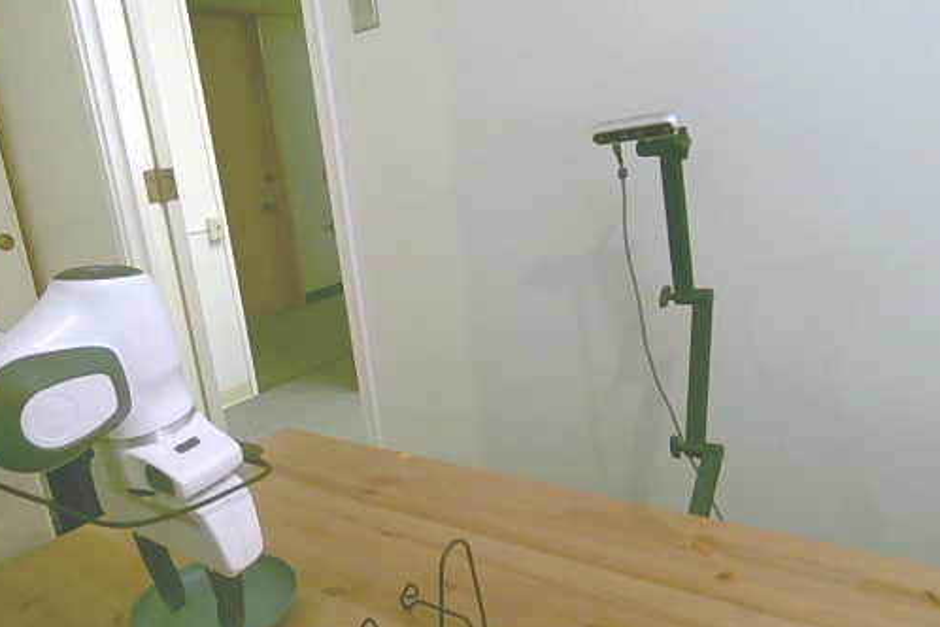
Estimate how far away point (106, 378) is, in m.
0.538
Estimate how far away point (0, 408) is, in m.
0.492
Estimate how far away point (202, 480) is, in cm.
57.5
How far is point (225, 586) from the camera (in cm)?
64.1
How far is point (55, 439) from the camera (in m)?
0.515
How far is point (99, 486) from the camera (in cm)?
69.6
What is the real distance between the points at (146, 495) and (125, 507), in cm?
7.2
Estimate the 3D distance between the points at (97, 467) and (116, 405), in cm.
16.8
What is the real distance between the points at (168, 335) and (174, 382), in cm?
4.0
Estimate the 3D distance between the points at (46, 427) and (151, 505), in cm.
16.3
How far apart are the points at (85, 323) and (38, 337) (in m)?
0.033
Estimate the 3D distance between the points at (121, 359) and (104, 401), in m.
0.035
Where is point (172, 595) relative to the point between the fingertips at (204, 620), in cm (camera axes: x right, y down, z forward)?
-3.5, -1.8, 1.6
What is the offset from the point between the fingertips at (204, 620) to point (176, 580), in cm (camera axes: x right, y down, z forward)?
-3.2, -3.2, 1.8
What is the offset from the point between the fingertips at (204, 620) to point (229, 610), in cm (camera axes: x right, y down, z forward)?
3.4, -2.6, -4.8
